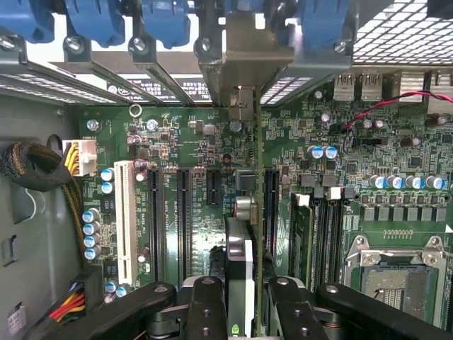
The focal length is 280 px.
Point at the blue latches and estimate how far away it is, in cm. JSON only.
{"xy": [163, 22], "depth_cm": 7.3}
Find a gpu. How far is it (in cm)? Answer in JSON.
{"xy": [240, 277], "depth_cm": 11.9}
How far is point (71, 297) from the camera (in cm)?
17.8
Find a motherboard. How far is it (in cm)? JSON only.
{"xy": [178, 134], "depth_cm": 19.6}
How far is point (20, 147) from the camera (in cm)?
14.0
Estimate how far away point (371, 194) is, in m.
0.200
